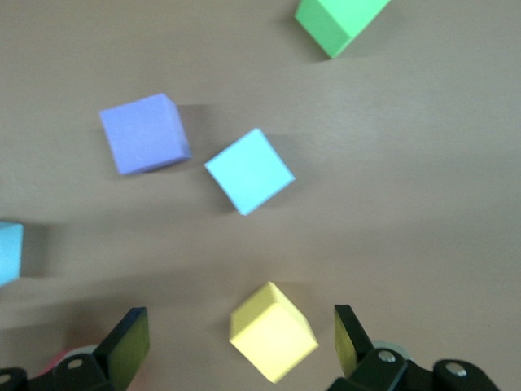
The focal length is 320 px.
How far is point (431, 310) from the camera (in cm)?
38.3
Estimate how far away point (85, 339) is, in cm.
35.5
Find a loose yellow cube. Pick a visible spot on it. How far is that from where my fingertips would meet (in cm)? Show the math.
Where the fingertips would meet: at (241, 311), depth ≈ 16.4 cm
Loose yellow cube: at (273, 331), depth ≈ 31.1 cm
Forward = object depth − fingertip depth = 31.1 − 16.4 = 14.7 cm
Right of the fingertips ≈ 2.1 cm
Down from the fingertips ≈ 7.3 cm
Total distance = √(forward² + right² + down²) = √(14.7² + 2.1² + 7.3²) = 16.5 cm
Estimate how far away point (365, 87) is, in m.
0.354
